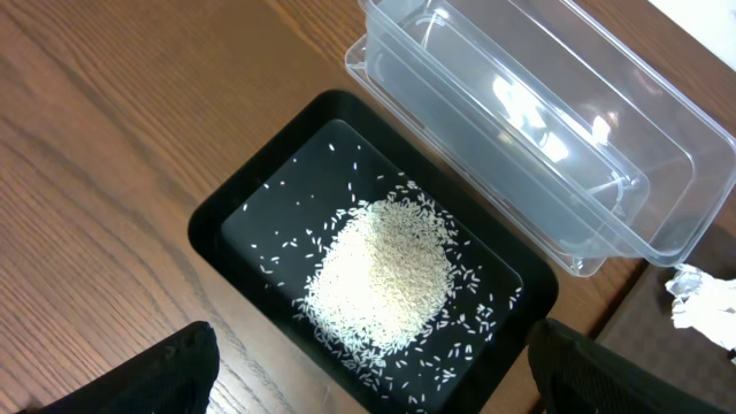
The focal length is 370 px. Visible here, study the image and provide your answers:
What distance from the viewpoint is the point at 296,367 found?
1.029 feet

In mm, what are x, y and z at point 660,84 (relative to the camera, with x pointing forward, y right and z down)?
(304, 239, -102)

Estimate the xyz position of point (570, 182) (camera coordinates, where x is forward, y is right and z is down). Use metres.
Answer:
(0.271, 0.146, -0.019)

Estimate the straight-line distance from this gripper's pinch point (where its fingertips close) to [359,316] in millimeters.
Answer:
239

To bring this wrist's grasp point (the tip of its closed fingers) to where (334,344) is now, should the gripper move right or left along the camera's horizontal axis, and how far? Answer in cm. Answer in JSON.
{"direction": "left", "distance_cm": 3.1}

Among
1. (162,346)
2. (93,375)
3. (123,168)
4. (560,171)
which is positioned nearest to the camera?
(162,346)

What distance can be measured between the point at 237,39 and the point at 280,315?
0.28 metres

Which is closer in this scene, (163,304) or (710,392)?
(163,304)

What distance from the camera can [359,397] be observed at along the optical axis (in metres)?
0.31

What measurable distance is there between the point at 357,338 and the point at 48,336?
0.25 m

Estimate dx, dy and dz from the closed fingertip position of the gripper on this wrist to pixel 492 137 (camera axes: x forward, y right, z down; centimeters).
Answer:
(20.1, 9.7, -8.9)

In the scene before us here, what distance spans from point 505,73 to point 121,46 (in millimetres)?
390

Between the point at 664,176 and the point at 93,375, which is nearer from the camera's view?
the point at 93,375

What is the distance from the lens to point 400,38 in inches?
11.11

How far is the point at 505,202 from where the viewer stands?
1.192 ft

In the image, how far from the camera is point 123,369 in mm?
70

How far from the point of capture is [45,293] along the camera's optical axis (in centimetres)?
30.4

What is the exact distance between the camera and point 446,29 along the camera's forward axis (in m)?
0.41

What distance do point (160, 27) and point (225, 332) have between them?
0.30m

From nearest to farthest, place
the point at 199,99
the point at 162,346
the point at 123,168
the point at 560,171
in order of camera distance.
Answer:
the point at 162,346 < the point at 560,171 < the point at 123,168 < the point at 199,99

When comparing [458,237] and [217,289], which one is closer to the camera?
[217,289]

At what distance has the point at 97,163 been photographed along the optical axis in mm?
332

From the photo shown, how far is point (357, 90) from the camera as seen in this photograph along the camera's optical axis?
0.38 meters

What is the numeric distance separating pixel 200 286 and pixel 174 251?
0.129 feet

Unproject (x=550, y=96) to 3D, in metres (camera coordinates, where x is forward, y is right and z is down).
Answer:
(0.390, 0.188, -0.117)

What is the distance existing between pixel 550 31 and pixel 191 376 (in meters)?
0.38

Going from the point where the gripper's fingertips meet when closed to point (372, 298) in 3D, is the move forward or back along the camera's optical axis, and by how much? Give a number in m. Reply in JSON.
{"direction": "forward", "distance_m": 0.236}
